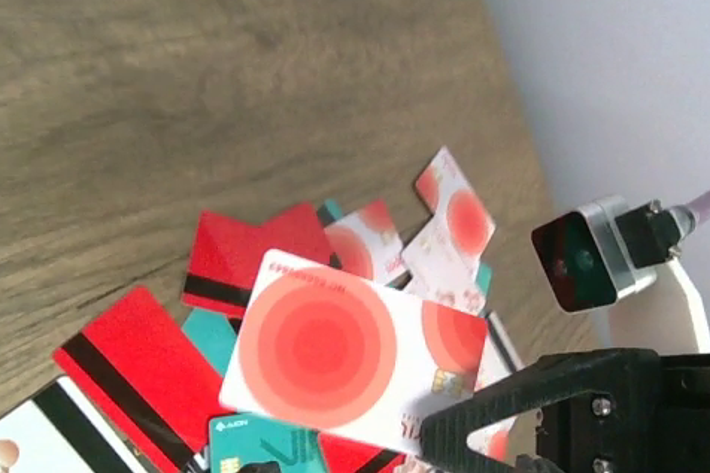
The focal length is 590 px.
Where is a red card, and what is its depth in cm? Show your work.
Location: (132, 358)
Edge pixels: (96, 320), (207, 441)
Apparent size = √((207 - 96)² + (441 - 320)²) = 164 px
Actual size ≈ 8.4 cm
Depth = focal length × actual size / apparent size = 590 × 8.4 / 164 = 30.2 cm
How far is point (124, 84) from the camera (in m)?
0.300
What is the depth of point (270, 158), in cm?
35.6
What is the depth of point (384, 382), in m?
0.203
